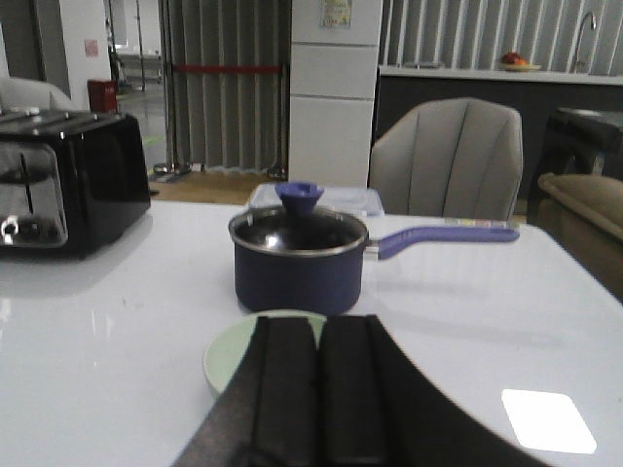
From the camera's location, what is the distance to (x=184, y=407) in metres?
0.422

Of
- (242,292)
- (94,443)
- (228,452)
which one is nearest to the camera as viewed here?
(228,452)

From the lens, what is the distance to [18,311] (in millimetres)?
555

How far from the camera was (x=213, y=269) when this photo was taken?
68.1 centimetres

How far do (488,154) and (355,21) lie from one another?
6.214ft

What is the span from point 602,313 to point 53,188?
0.729m

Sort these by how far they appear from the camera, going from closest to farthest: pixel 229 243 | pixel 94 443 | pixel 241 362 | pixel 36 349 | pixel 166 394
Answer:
pixel 241 362 → pixel 94 443 → pixel 166 394 → pixel 36 349 → pixel 229 243

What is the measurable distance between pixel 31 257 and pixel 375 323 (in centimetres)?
70.5

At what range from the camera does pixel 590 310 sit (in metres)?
0.619

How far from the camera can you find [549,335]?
0.559 meters

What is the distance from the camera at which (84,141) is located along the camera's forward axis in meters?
0.655

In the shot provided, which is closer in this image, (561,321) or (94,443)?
(94,443)

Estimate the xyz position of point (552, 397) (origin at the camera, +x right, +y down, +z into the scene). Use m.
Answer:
(0.230, 0.165, 0.455)

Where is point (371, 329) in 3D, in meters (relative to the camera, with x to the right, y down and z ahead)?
(0.014, 0.024, 0.106)

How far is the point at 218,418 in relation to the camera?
7.8 cm

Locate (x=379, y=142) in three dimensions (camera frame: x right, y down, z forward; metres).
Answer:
(0.235, -0.264, 1.587)

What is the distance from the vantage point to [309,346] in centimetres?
10.0

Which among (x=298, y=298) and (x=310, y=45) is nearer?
(x=298, y=298)

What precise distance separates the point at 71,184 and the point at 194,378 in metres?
0.341

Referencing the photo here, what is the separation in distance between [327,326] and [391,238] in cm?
48.8

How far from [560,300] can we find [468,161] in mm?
970

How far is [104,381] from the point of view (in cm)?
44.8

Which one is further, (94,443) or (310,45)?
(310,45)
